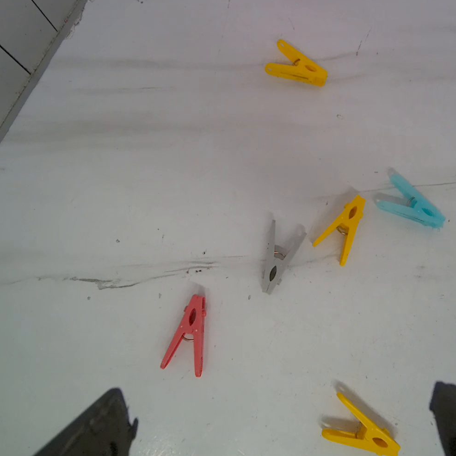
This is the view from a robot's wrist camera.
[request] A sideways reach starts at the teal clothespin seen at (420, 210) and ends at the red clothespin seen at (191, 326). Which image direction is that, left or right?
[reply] left
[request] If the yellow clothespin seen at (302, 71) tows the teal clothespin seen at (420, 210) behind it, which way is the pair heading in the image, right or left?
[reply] left
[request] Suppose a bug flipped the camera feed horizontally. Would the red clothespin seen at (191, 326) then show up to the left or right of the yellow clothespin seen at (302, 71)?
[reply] right
